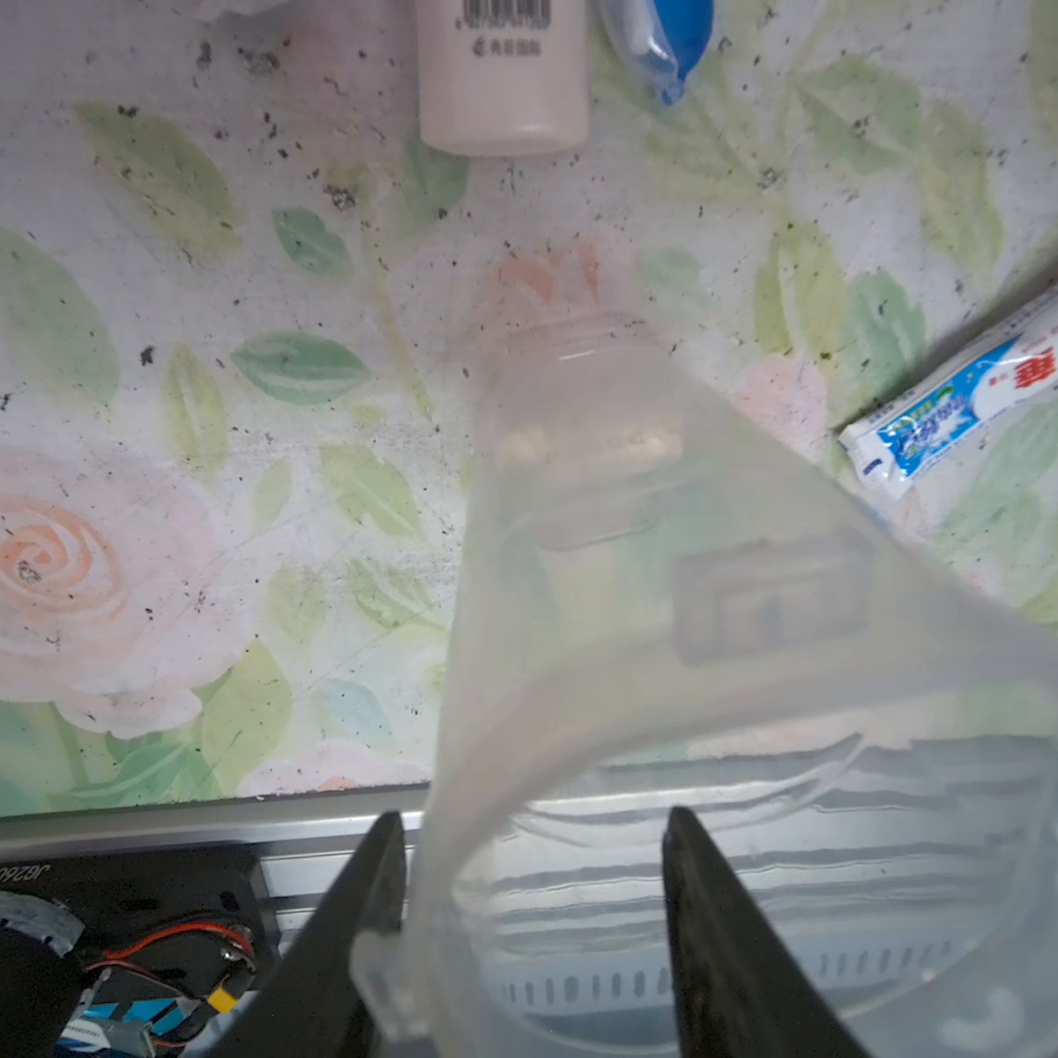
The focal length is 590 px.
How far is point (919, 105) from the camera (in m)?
0.157
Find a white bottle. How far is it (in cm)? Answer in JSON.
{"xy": [502, 53], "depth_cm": 12.6}
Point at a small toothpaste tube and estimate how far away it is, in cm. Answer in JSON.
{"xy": [1049, 336], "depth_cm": 16.4}
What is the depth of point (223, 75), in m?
0.146
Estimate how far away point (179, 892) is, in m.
0.239
